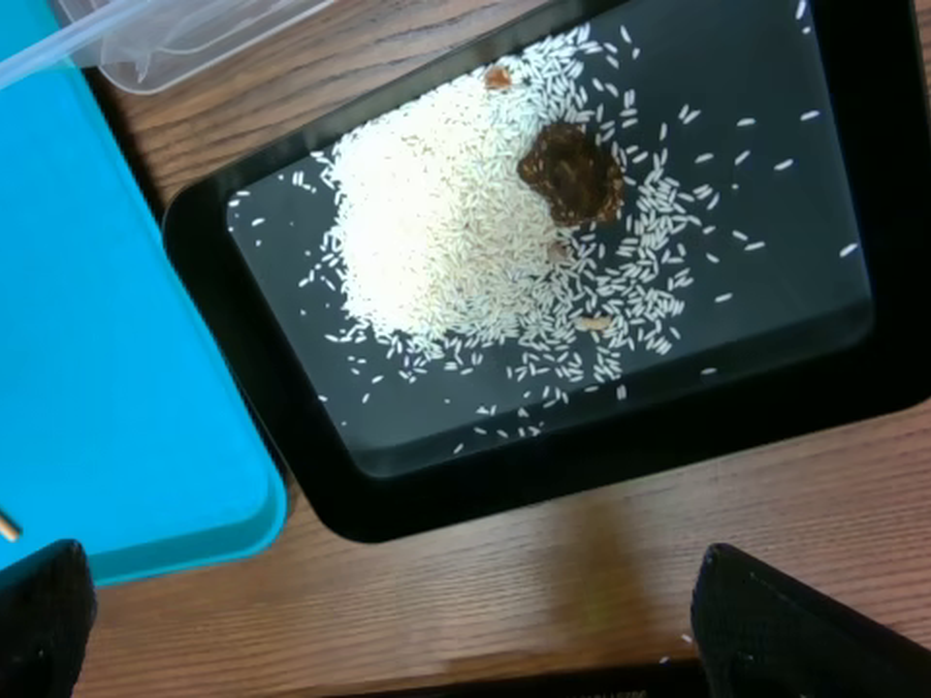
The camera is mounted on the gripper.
- How far should the jaws open to grab the brown scrap located at 571,167? Measure in inches. Format: JSON
- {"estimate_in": 1.2}
- Quick check: how far is the black tray located at 864,355 from the brown scrap located at 571,167? Measure in inches. Format: JSON
- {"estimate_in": 6.0}
- The brown scrap located at 571,167 — how long is it? Measure in inches. Format: JSON
- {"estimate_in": 1.8}
